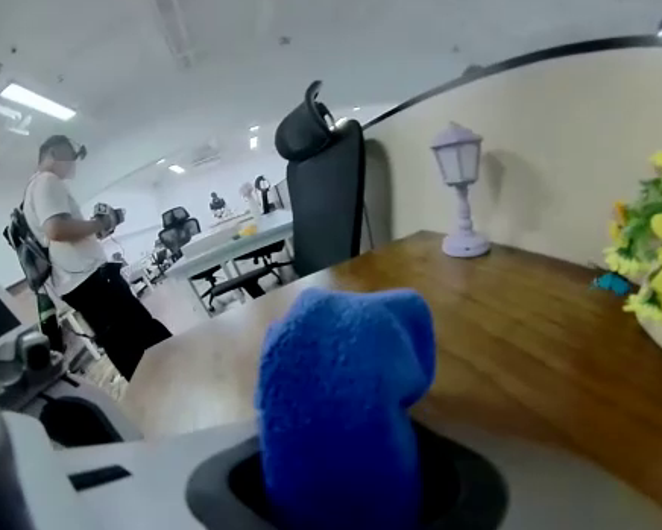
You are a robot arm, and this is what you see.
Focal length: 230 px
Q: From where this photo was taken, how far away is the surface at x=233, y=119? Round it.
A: Roughly 319 cm.
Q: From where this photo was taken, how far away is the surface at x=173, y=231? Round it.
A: Roughly 253 cm.
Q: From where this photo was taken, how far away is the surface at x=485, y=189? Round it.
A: Roughly 32 cm.
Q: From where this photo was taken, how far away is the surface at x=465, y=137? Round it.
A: Roughly 25 cm.
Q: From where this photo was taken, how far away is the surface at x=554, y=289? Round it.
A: Roughly 18 cm.
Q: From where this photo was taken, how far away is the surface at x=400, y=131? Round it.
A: Roughly 45 cm.
